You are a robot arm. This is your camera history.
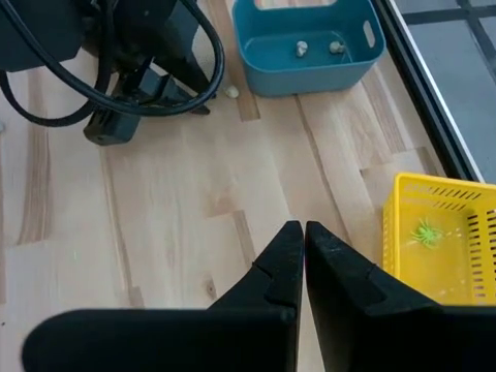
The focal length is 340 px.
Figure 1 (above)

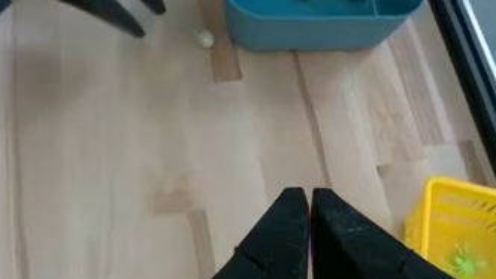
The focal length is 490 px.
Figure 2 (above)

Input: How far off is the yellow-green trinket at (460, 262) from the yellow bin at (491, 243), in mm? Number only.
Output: 29
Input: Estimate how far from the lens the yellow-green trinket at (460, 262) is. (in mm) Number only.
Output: 340
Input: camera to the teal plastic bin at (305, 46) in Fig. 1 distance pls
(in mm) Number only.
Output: 393
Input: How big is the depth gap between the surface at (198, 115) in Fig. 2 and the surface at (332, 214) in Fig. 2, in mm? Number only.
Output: 273
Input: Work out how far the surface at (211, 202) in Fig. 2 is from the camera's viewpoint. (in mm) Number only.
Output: 341
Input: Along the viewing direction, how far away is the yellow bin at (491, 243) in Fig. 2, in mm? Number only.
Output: 347
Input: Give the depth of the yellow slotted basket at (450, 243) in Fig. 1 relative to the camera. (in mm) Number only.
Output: 327
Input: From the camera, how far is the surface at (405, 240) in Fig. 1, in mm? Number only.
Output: 330
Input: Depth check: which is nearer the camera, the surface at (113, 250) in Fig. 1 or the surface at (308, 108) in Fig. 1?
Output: surface at (113, 250) in Fig. 1
